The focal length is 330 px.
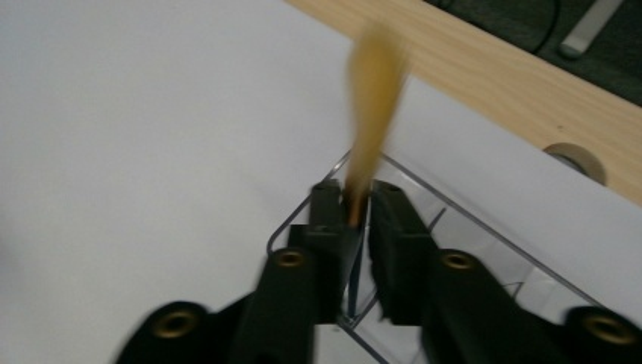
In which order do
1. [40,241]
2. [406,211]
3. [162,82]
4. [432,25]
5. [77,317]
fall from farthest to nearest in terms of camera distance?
[432,25] > [162,82] > [40,241] > [77,317] > [406,211]

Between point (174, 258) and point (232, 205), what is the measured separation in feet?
0.177

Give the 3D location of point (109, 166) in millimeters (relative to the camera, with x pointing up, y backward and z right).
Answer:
(13, -266, -171)

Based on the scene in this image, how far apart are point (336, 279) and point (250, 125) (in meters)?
0.211

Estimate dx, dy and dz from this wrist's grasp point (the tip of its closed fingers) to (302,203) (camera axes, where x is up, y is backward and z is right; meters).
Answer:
(-0.009, -0.124, -0.022)

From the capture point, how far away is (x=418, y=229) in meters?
0.076

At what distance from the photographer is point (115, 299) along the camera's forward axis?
22.5cm

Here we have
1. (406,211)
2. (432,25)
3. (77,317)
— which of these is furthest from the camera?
(432,25)

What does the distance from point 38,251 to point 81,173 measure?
0.064 m

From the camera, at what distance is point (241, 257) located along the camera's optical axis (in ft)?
0.745

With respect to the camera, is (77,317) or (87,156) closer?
(77,317)

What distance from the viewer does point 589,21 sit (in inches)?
41.63

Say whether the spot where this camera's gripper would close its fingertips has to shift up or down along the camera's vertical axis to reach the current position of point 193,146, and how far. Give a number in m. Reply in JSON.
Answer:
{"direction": "up", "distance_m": 0.035}

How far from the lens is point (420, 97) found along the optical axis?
0.859 feet

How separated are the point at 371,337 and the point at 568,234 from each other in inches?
5.68

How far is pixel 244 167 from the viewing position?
0.253m

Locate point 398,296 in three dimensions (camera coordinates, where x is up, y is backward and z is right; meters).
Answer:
(-0.026, -0.075, 0.018)

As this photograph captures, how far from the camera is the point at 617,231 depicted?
210 mm

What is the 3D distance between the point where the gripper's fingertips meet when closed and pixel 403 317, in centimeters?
4.5

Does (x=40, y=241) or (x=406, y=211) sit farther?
(x=40, y=241)

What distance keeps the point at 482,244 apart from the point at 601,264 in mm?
71

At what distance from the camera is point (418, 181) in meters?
0.234

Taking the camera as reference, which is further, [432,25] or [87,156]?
[432,25]

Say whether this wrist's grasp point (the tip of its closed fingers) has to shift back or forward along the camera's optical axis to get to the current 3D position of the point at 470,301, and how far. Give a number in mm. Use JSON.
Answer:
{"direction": "back", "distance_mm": 54}

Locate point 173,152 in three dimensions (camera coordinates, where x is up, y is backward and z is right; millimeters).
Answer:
(24, -265, -118)

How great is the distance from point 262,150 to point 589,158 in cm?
25.4

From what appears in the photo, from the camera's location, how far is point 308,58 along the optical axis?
287mm
